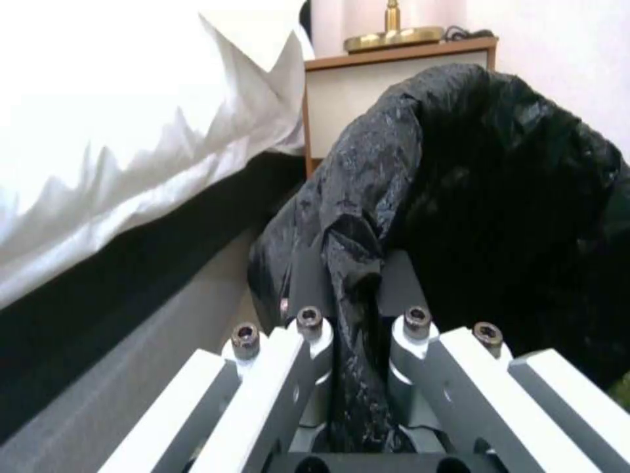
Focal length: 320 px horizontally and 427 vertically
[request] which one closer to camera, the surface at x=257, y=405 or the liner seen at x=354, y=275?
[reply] The surface at x=257, y=405
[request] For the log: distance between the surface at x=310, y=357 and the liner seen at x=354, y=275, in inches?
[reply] ~1.0 in
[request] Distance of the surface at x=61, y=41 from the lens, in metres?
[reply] ~0.300 m
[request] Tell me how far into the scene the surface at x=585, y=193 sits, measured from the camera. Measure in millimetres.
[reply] ~181 mm
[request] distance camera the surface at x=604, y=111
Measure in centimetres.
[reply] ~80.2 cm
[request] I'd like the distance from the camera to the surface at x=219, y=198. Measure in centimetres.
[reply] ~58.6 cm
